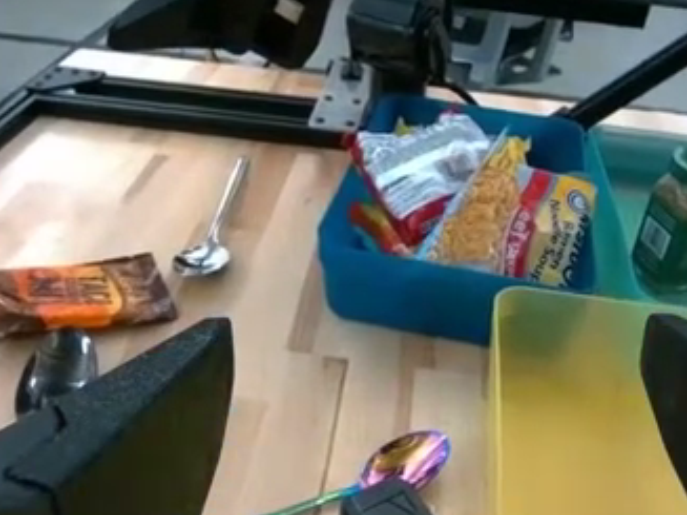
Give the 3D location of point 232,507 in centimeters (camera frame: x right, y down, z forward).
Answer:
(-5.8, 13.1, 36.6)

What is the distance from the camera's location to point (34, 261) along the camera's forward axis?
20.45 inches

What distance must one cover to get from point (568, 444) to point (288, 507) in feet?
0.55

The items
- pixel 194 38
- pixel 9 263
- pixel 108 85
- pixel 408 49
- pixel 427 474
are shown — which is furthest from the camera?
pixel 108 85

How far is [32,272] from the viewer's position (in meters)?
0.47

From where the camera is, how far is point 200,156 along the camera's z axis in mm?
659

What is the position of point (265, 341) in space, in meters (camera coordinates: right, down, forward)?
(-0.052, 0.056, 0.465)

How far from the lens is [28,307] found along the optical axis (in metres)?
0.44

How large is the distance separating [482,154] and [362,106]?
21.1 cm

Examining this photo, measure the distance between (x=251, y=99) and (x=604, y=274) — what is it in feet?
1.37

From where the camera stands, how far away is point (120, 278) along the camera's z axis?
19.60 inches

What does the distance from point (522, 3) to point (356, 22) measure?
0.54 m

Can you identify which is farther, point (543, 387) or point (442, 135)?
point (442, 135)

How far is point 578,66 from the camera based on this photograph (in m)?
2.32

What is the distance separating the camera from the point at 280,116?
2.306 ft

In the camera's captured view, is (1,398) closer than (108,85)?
Yes

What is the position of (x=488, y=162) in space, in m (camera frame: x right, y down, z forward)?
(0.101, -0.066, 0.465)

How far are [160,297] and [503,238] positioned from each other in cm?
24.1

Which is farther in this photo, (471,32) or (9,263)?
(471,32)

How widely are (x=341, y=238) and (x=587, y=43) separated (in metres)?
2.42

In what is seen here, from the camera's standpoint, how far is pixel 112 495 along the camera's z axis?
0.07 meters

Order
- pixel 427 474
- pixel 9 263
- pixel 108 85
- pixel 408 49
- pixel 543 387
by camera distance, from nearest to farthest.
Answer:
pixel 427 474 < pixel 543 387 < pixel 9 263 < pixel 408 49 < pixel 108 85

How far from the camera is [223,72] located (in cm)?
79.6
